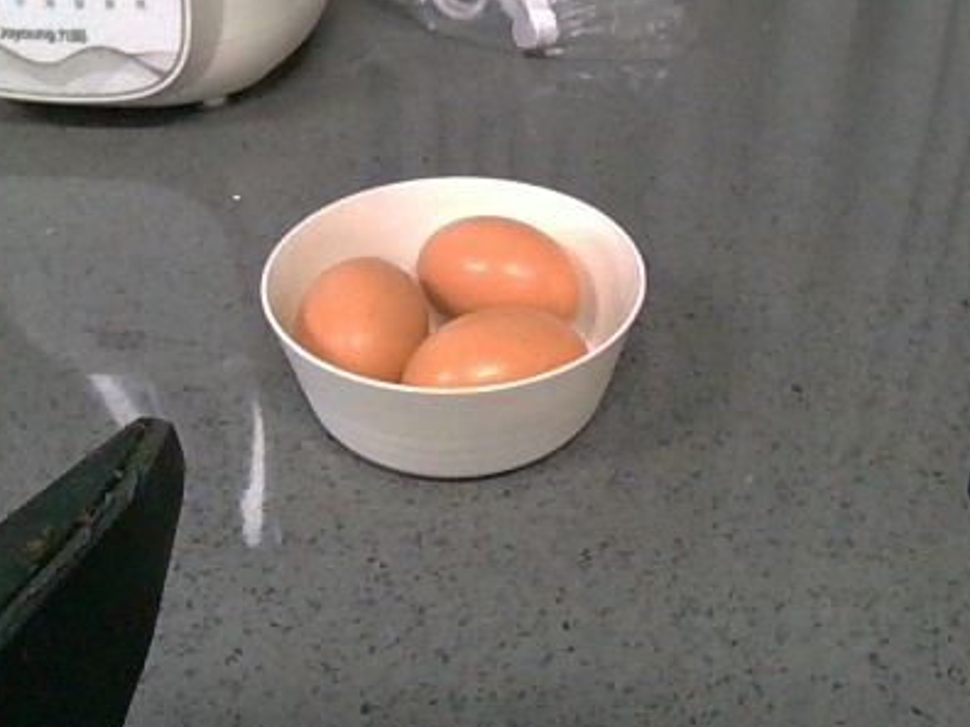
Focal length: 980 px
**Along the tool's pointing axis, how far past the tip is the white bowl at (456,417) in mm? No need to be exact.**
About 128 mm

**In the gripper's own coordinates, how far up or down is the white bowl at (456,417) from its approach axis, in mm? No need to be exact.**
108 mm down

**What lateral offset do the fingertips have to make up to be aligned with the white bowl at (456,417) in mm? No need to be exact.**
15 mm left

